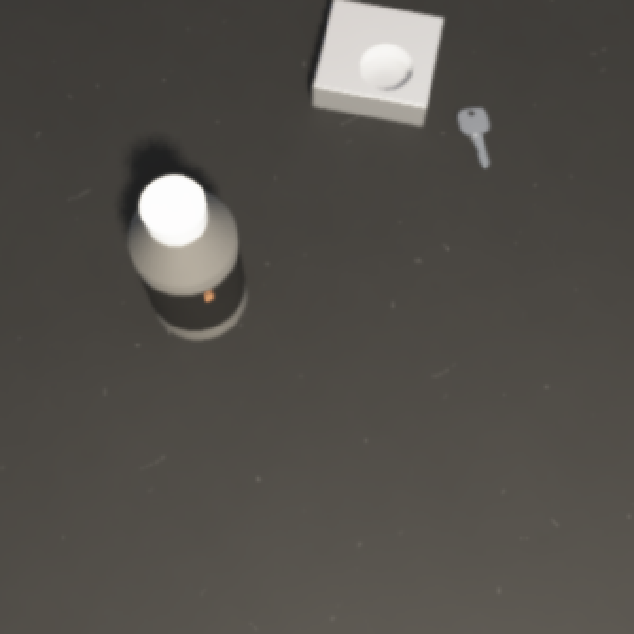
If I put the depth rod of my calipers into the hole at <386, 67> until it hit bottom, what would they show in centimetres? 1.2
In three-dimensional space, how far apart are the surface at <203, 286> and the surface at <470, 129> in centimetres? 21.3
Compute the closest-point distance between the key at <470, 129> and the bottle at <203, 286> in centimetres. 16.0
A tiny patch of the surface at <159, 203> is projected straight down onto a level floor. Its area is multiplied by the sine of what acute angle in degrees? 90
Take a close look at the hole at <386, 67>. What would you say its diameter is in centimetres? 3.2
